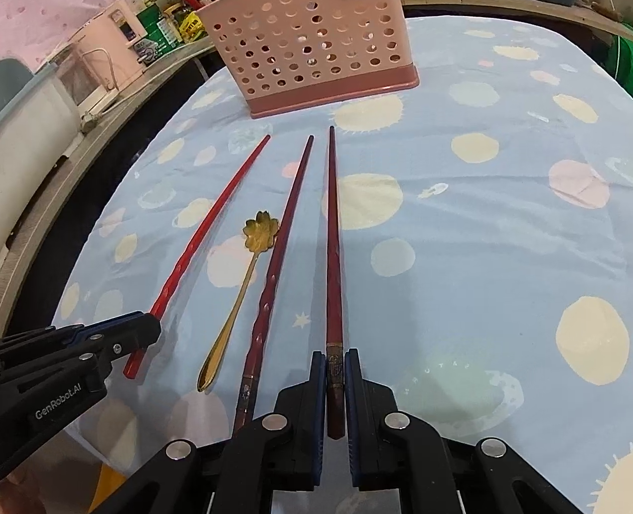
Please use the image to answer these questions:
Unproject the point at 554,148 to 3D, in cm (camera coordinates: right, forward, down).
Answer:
(17.2, 16.9, -8.6)

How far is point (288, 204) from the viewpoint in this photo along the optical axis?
8.44 inches

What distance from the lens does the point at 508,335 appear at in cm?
12.2

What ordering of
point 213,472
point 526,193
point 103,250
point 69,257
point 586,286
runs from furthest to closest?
point 69,257 → point 103,250 → point 526,193 → point 586,286 → point 213,472

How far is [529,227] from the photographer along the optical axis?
147 millimetres

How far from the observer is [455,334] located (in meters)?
0.133

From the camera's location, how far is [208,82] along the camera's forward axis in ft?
1.682

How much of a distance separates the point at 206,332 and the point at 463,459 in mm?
161

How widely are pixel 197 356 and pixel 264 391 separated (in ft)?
0.178

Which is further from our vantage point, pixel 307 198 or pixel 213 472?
pixel 307 198

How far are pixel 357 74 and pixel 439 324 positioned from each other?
9.54 inches

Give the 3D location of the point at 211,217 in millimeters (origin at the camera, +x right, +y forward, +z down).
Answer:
(-85, 240, -33)

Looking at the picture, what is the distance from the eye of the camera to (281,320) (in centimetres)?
16.9

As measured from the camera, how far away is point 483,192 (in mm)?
170

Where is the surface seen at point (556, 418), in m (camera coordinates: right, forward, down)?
(0.105, 0.092, 0.069)

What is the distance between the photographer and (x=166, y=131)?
0.421 metres

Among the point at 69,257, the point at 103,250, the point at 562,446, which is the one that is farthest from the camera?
the point at 69,257

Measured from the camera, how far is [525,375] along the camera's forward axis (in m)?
0.109

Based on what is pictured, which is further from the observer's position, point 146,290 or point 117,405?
point 146,290

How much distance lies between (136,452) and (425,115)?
0.333 metres

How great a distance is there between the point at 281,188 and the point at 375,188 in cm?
7.4

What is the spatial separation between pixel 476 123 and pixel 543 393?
7.80 inches

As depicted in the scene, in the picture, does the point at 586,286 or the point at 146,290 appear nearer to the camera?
the point at 586,286
